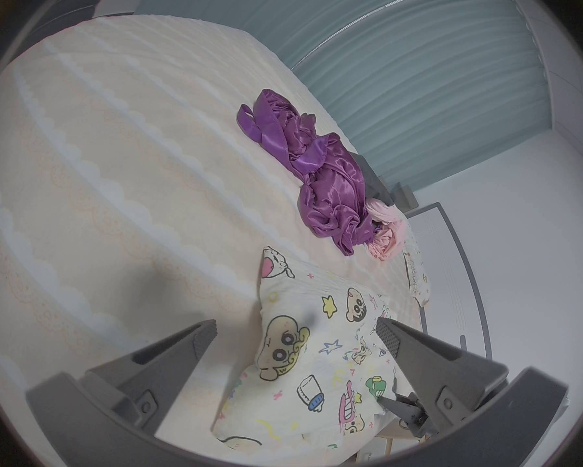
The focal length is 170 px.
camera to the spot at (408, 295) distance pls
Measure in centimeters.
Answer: That's 72.1 centimeters.
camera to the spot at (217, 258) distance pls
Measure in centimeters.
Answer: That's 14.0 centimeters.
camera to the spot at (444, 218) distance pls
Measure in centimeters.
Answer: That's 116.3 centimeters.
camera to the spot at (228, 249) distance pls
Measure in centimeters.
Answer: That's 15.1 centimeters.
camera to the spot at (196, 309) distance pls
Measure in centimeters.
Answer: That's 11.0 centimeters.
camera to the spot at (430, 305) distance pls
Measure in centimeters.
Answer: That's 93.7 centimeters.
